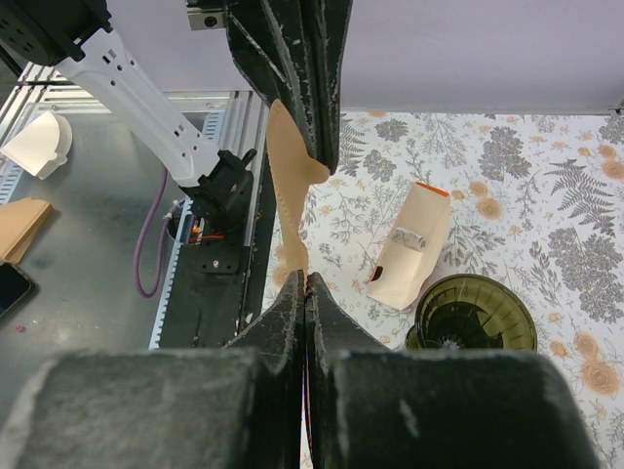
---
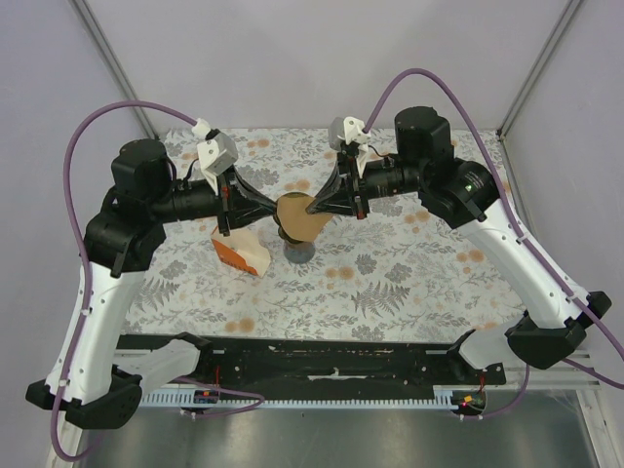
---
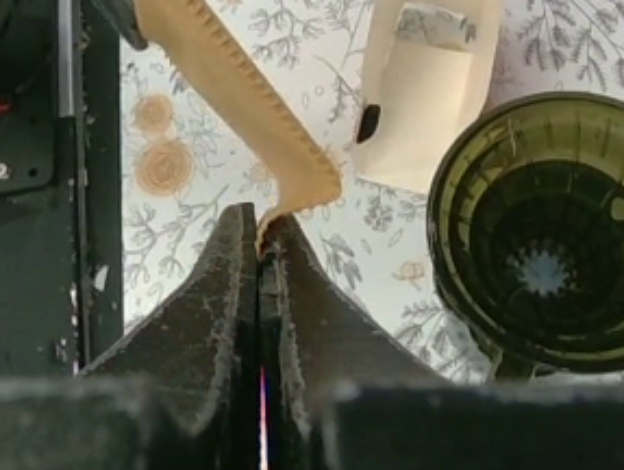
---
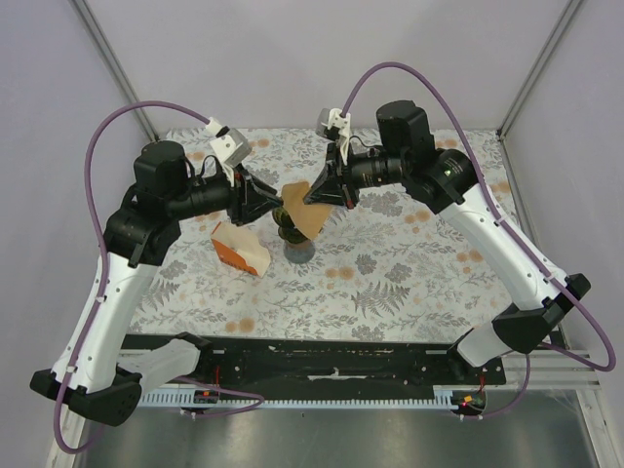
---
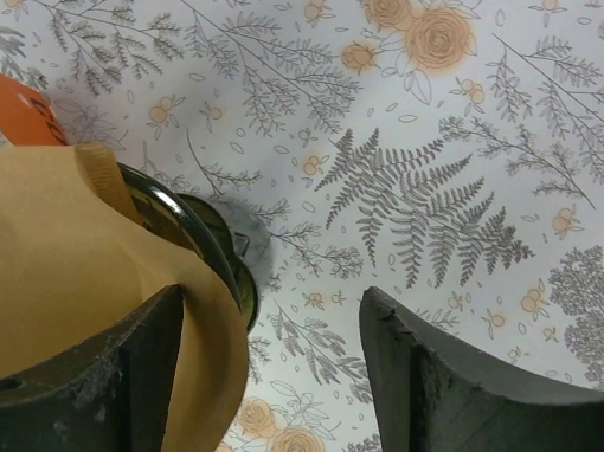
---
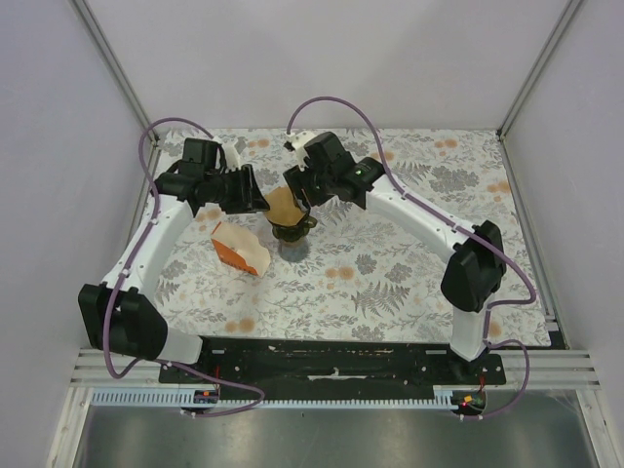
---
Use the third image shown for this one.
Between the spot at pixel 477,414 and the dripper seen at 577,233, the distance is 36.3 cm.
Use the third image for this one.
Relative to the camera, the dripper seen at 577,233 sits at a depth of 38.1 cm.
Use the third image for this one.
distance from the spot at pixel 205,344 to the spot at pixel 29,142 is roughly 52.0 cm
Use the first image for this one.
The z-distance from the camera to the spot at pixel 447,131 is 71.7 cm.
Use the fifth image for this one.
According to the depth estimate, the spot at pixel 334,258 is 33.5 cm from the camera.
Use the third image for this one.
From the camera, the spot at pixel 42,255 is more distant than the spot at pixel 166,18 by 42.3 cm.
